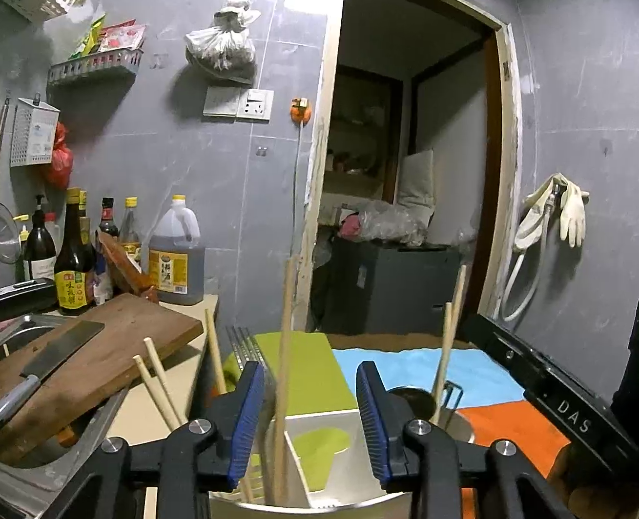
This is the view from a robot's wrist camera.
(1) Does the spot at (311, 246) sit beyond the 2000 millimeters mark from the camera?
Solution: no
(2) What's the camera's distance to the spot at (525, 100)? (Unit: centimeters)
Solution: ~85.1 centimeters
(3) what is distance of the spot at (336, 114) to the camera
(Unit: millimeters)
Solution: ~1988 millimeters
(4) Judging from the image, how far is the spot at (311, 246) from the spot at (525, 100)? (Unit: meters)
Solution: ~1.033 meters
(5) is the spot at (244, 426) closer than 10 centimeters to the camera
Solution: yes
